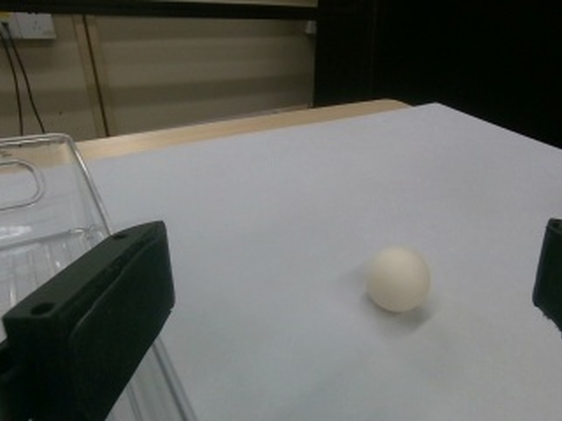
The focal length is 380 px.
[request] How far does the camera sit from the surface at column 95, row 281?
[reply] 6.6cm.
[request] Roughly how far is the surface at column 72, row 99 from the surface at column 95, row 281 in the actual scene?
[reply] 150.9cm.
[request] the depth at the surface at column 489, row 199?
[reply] 36.5cm.
